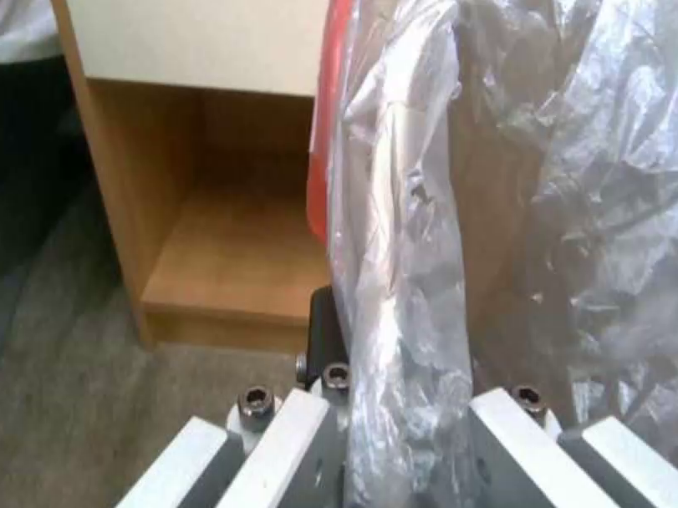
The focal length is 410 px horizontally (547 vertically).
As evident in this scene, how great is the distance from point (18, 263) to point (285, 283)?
1.244 feet

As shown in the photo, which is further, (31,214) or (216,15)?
(31,214)

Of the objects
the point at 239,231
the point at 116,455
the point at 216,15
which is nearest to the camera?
the point at 216,15

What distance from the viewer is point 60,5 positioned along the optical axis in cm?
32.5

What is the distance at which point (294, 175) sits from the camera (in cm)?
66.5

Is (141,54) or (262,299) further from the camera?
(262,299)

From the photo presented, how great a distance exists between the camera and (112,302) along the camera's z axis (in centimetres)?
56.4

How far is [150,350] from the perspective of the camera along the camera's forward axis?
0.524 metres

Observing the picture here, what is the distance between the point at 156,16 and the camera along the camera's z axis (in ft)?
1.073

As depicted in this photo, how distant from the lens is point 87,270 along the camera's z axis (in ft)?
1.945

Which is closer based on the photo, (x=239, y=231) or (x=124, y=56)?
(x=124, y=56)

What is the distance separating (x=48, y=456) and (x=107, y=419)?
6.2 cm

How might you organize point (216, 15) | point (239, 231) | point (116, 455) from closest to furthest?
point (216, 15)
point (116, 455)
point (239, 231)

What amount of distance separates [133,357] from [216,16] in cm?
35.2

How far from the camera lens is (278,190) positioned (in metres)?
0.637

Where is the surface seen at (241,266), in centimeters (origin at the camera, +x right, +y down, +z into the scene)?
(-12.8, 1.3, 53.6)

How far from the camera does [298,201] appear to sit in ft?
2.045

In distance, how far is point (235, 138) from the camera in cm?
69.7

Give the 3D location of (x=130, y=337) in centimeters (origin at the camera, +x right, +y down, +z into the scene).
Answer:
(-27.7, 8.4, 53.4)

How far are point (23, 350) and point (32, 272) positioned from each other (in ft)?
0.358

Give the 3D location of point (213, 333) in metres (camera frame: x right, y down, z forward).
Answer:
(-0.161, 0.078, 0.522)

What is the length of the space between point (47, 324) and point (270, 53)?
1.420ft

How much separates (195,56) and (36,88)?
0.682 ft
